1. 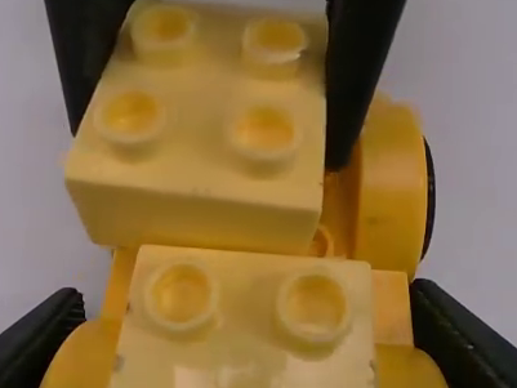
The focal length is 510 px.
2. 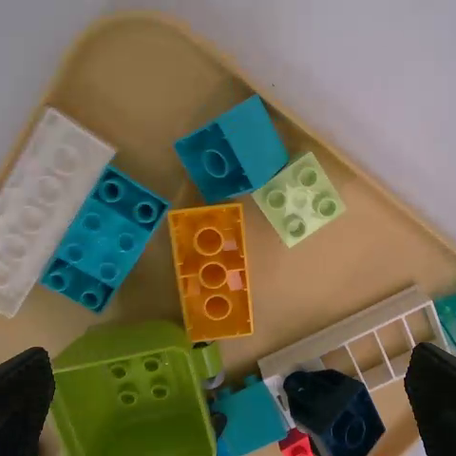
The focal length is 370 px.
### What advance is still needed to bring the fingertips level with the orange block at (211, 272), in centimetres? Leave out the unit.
7.8

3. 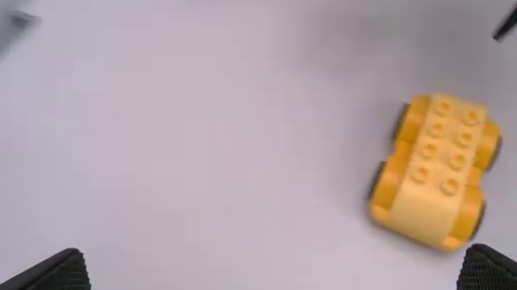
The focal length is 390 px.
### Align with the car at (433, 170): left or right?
right

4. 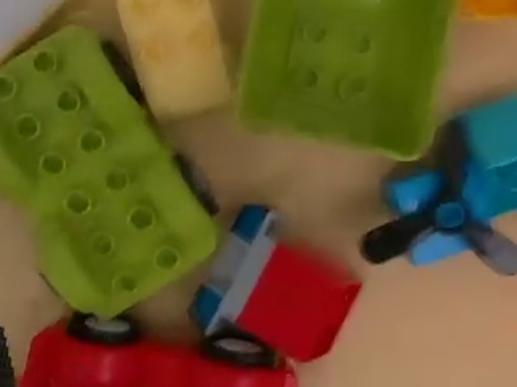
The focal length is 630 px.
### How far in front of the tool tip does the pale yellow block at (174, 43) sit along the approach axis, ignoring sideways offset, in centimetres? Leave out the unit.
15.0

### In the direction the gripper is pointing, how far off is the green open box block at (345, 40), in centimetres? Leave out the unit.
14.7

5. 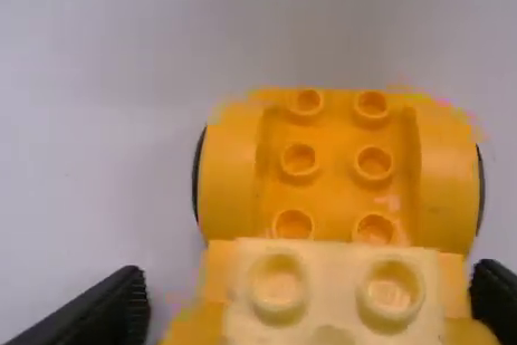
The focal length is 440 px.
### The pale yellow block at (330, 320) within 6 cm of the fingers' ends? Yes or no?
Yes

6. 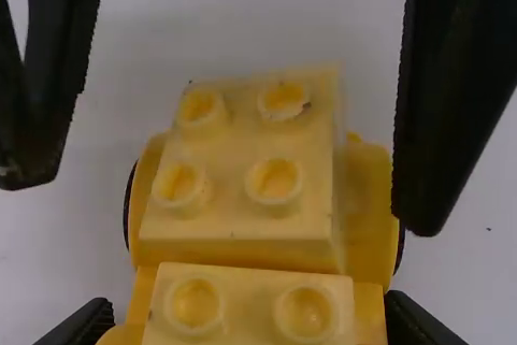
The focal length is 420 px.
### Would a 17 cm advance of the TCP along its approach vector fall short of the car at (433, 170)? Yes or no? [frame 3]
No

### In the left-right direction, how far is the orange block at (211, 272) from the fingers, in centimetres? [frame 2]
0.9 to the left

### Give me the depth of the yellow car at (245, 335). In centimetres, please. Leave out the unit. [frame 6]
6.3

